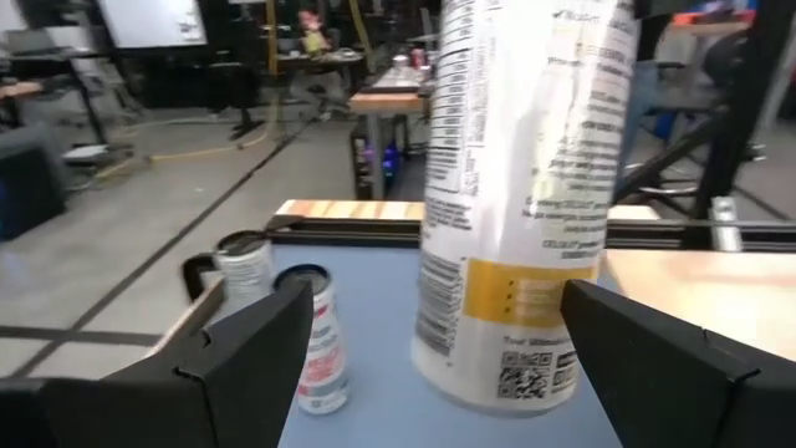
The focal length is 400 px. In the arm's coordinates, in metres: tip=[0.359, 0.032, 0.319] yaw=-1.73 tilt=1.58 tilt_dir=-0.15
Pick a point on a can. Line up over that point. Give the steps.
Can: at (531, 100)
Where the gripper would land: (439, 361)
Error right in the picture ~ 0.025 m
Error up in the picture ~ 0.010 m
Picture right, in the arm's axes = (cos(yaw), sin(yaw)) = (cos(-1.73), sin(-1.73)) = (-0.159, -0.987)
Picture up, in the arm's axes = (-sin(yaw), cos(yaw)) = (0.987, -0.159)
Move = error right * picture right + error up * picture up = 0.025 * (-0.159, -0.987) + 0.010 * (0.987, -0.159) = (0.006, -0.026) m
Target = tip + move = (0.359, 0.032) + (0.006, -0.026) = (0.365, 0.006) m
Distance to move = sqrt(0.006**2 + (-0.026)**2) = 0.027 m
Lined up to begin with (within 0.02 m)? 0.027 >= 0.02, so no
